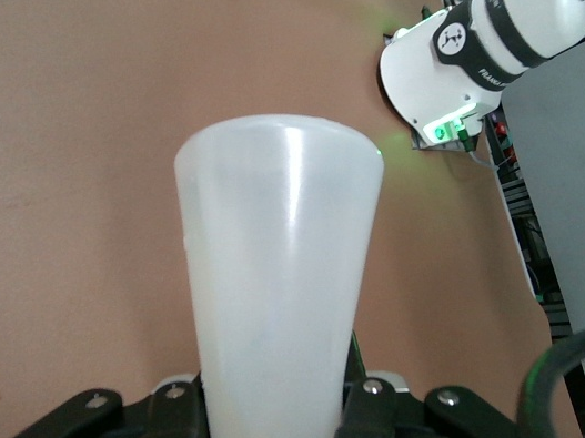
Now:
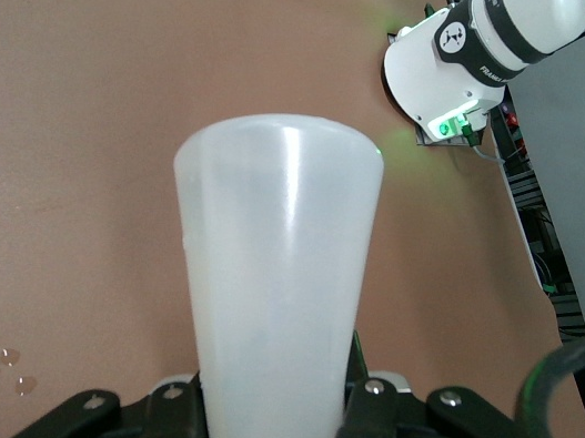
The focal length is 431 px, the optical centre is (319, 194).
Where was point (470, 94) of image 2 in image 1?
[467, 98]
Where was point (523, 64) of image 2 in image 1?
[523, 68]
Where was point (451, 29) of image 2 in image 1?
[450, 30]
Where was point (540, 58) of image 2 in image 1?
[539, 62]
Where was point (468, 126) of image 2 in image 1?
[465, 131]
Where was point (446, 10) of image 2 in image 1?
[445, 12]
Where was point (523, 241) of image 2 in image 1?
[516, 248]
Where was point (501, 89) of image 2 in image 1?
[499, 93]
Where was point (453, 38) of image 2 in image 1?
[452, 39]
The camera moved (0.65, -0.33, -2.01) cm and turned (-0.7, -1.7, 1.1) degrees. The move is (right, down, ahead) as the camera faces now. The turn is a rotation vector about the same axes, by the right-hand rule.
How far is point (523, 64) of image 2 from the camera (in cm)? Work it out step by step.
Same point in image 1: (523, 68)
Lens distortion: small
With the camera's turn undone = (523, 68) rotated by (0.7, 1.7, -1.1) degrees = (537, 56)
Disparity in x = 537 − 523 = 14 px
Pixels from centre = 537 − 319 = 218 px
Depth = (focal length × move right − pixels from centre × move ahead) ÷ disparity = (431 × 0.65 − 218 × (-2.01)) ÷ 14 = (280.15 − (-438.18)) ÷ 14 = 718.33 ÷ 14 = 51.3 cm
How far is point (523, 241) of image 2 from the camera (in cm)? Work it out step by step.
Same point in image 1: (516, 248)
Lens distortion: small
With the camera's turn undone = (516, 248) rotated by (0.7, 1.7, -1.1) degrees = (532, 239)
Disparity in x = 532 − 523 = 9 px, too small to triangulate
Depth ≈ 71.5 cm
